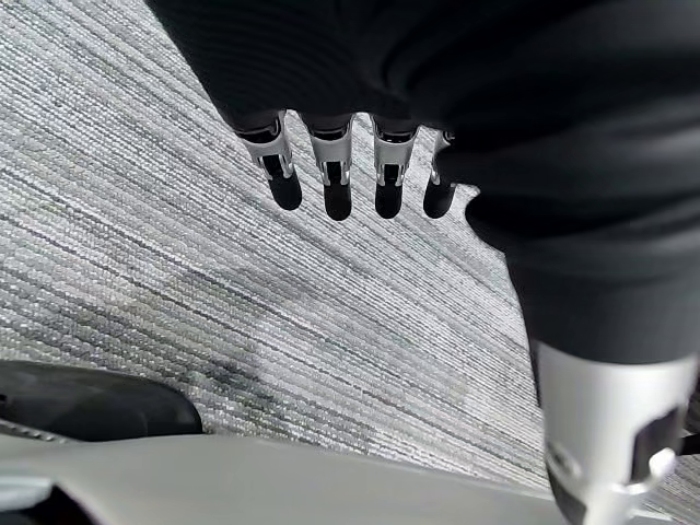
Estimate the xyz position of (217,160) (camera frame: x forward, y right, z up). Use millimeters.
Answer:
(345, -141, 123)

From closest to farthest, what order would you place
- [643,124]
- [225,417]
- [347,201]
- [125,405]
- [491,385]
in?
[643,124] < [347,201] < [125,405] < [225,417] < [491,385]

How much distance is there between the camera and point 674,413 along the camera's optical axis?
0.201ft

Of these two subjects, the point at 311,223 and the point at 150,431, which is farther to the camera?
the point at 311,223

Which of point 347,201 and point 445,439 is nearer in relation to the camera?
point 347,201

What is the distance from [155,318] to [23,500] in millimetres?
226

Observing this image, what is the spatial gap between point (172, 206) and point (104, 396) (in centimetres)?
17.0

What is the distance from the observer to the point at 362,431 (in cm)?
35.2

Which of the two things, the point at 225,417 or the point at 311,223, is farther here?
the point at 311,223

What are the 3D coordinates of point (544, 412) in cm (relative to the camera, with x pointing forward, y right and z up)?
(7.4, 4.0, -2.8)

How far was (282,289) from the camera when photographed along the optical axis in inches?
13.60

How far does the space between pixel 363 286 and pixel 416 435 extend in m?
0.180

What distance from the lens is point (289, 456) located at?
122mm

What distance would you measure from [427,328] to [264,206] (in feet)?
0.812

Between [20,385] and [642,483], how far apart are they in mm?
268

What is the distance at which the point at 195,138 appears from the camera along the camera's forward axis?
0.338 m

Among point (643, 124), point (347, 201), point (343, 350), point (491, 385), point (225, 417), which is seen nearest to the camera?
point (643, 124)

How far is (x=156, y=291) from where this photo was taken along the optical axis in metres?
0.283

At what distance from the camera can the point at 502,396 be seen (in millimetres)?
485

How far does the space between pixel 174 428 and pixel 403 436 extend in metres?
0.238

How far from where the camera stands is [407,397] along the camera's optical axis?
0.394 m

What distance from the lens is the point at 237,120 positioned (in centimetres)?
10.4

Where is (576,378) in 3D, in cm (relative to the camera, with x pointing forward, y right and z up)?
(6.3, 4.0, -1.8)
